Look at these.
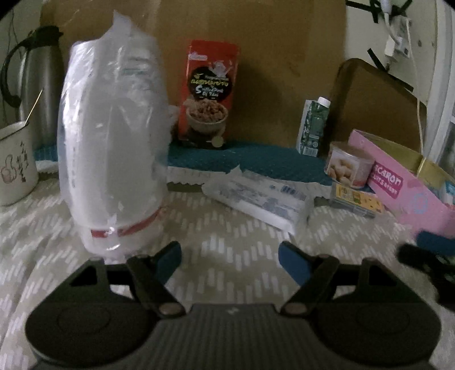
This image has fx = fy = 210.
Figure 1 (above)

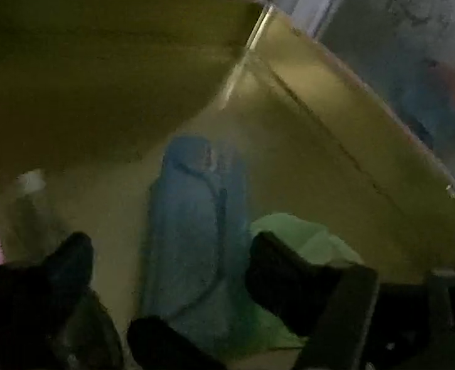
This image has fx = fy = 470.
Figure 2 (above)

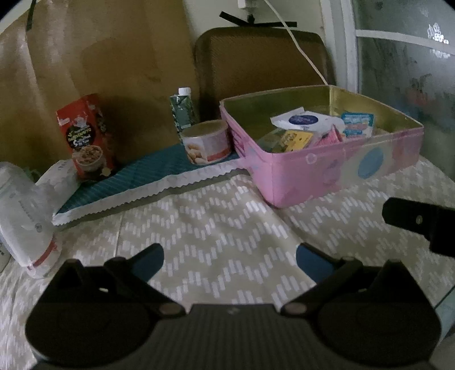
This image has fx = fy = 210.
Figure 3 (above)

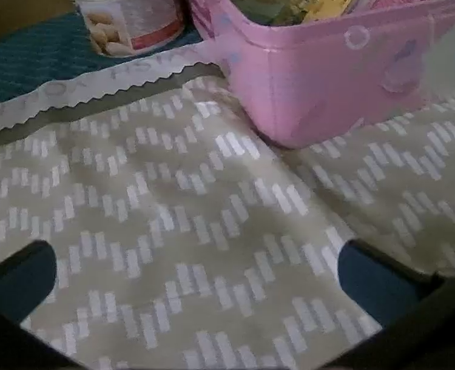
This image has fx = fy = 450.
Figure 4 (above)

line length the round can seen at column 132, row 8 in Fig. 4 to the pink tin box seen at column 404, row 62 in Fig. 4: 19.3 centimetres
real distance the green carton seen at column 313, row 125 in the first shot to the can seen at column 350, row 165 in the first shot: 14.2 centimetres
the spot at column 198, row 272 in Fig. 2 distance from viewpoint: 21.9 centimetres
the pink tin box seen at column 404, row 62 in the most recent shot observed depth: 20.6 centimetres
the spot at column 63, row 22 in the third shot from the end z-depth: 32.2 centimetres
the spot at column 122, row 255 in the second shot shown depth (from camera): 23.3 centimetres
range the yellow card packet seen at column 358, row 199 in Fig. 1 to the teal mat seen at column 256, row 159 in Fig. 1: 17.1 centimetres
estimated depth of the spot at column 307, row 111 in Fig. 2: 41.1 centimetres
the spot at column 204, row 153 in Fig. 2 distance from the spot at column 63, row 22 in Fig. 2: 15.8 centimetres
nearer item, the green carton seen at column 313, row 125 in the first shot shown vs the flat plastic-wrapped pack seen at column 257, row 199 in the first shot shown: the flat plastic-wrapped pack
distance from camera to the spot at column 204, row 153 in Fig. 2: 27.4 centimetres
